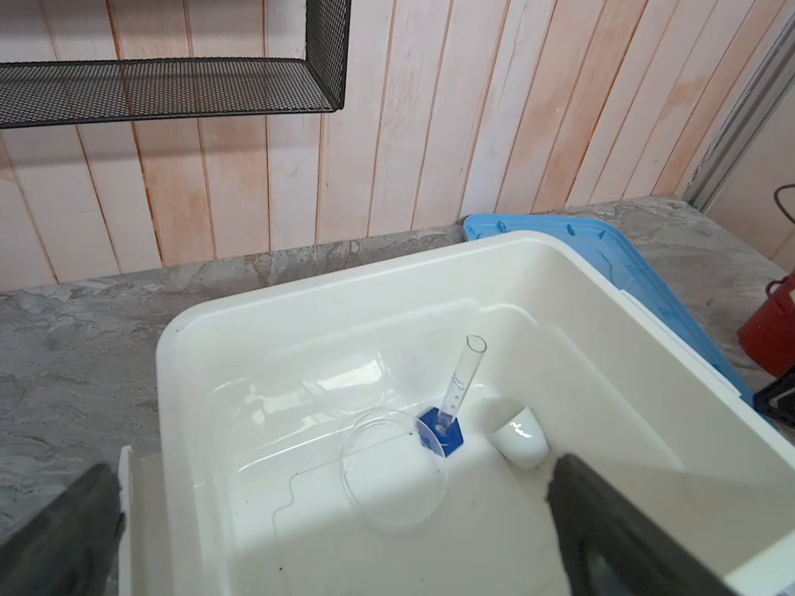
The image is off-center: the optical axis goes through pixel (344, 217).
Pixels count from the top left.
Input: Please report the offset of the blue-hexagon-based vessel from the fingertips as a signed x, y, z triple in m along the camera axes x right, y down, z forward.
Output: 0.101, 0.091, 0.290
